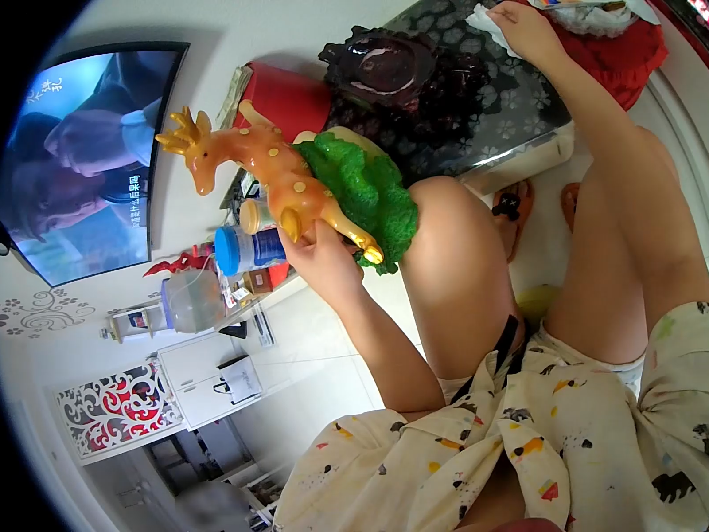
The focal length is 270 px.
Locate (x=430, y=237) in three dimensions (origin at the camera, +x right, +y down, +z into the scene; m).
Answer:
(0.090, -0.035, 0.316)

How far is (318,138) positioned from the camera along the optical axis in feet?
0.901

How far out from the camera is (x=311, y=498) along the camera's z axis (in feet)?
0.646

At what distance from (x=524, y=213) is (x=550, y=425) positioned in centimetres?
57.8

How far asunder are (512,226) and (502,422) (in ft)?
1.844

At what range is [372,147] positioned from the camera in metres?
0.422

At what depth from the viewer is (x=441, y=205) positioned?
0.309 meters

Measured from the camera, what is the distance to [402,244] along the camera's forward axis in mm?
324

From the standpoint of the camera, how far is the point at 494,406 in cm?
26.8

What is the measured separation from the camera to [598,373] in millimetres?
179

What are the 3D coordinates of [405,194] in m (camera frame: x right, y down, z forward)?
(0.056, -0.082, 0.299)

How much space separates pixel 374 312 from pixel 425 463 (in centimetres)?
17.3

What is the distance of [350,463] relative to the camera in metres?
0.225

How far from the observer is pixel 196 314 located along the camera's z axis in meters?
1.194

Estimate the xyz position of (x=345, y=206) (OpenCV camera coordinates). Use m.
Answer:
(-0.010, -0.064, 0.290)

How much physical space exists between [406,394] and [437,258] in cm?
19.2

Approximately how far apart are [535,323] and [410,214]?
1.124 ft
